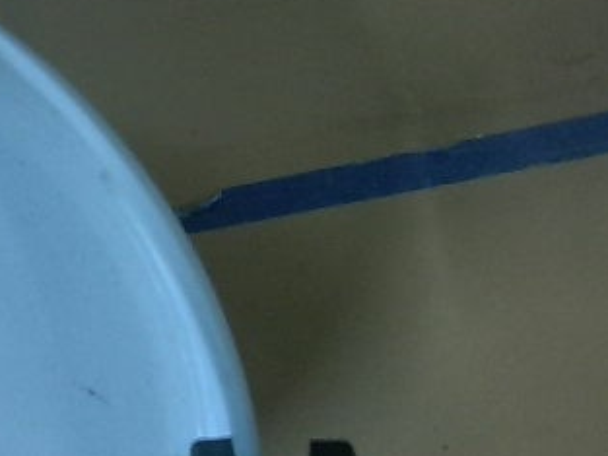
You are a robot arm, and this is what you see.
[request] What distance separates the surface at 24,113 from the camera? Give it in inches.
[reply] 7 inches
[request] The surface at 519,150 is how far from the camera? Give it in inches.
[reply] 9 inches
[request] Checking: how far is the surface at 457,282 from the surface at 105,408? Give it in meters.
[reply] 0.10 meters
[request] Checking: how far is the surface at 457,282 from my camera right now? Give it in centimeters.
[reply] 23 centimeters
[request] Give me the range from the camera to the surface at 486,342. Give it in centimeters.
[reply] 24 centimeters
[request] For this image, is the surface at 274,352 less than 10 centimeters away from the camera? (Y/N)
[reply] N
